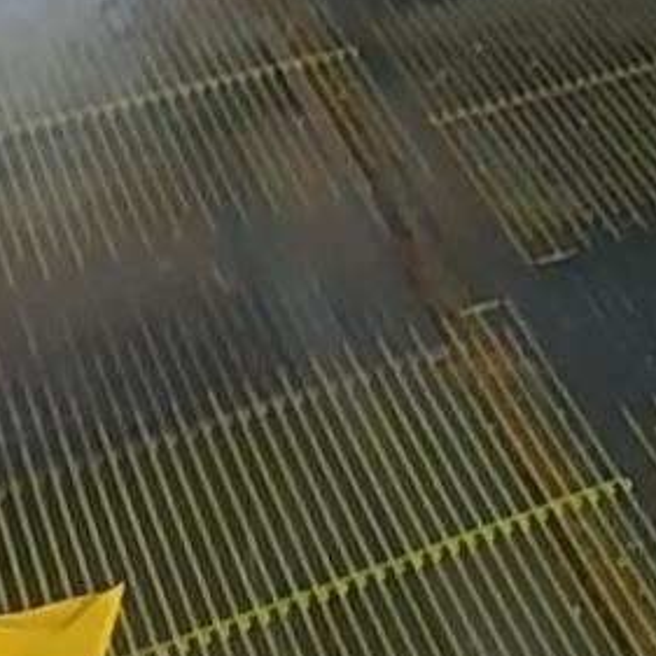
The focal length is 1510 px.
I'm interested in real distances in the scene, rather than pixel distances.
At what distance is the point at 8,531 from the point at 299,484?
0.148 metres

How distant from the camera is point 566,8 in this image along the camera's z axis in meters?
1.107

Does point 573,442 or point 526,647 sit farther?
point 573,442

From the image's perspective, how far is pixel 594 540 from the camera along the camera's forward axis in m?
0.767

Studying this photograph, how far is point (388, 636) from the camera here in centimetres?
73.6

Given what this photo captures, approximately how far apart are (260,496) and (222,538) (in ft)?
0.097

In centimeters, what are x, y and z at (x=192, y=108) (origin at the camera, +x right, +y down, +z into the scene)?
(-8.9, -14.7, 101.3)

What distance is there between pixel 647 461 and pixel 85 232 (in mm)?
377

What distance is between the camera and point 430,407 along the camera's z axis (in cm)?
82.6

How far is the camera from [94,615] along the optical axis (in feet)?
2.426

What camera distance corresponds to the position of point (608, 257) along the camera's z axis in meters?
0.896

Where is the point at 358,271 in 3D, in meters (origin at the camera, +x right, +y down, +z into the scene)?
(0.018, -0.034, 0.898)

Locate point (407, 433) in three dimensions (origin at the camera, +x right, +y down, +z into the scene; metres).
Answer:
(0.043, 0.056, 0.816)

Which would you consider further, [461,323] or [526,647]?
[461,323]

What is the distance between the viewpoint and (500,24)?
1.095m

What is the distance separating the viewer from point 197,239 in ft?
3.001

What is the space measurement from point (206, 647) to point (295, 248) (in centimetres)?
26.9

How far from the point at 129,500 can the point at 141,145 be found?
0.901 ft

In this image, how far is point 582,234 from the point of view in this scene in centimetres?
91.2

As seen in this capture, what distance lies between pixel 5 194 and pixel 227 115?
0.151 meters
